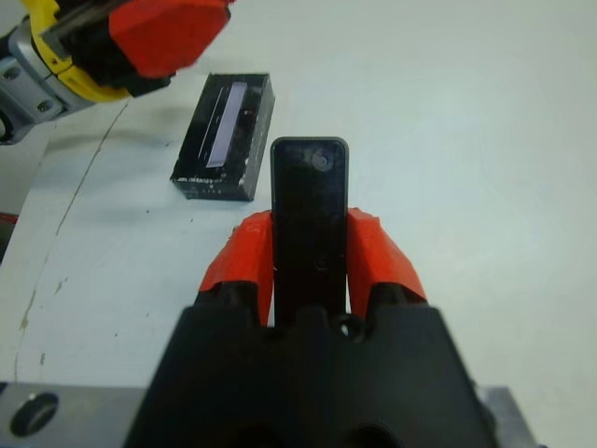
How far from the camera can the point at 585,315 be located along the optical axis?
160 millimetres

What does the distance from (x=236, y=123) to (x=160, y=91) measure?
4.99 inches

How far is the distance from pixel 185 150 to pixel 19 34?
0.115 metres

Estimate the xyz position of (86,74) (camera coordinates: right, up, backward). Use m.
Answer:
(-0.138, 0.104, -0.169)

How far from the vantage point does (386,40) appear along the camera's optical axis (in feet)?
0.939

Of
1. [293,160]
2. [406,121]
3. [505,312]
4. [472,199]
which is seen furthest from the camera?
[406,121]

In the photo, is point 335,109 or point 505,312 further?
point 335,109

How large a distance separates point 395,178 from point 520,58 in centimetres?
19.2

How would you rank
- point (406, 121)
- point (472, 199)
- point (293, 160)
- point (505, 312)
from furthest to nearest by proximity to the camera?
point (406, 121), point (472, 199), point (505, 312), point (293, 160)

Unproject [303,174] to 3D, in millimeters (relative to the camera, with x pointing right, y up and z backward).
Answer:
(-2, 27, -109)

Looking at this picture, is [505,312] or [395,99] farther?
[395,99]

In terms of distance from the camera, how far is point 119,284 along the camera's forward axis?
19.3cm

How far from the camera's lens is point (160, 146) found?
24.7 centimetres

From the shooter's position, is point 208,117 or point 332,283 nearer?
point 332,283

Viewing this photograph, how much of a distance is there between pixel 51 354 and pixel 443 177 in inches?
11.62

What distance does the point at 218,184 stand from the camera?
197 millimetres

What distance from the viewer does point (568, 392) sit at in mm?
144

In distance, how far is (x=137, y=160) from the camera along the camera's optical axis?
0.796 feet

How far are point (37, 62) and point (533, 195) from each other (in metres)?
0.341

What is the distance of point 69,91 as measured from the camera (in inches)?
7.17

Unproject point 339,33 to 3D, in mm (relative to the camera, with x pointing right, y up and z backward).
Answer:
(34, 224, -298)

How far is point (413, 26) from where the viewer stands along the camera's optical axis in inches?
11.53

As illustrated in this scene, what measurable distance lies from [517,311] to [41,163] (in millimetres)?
398
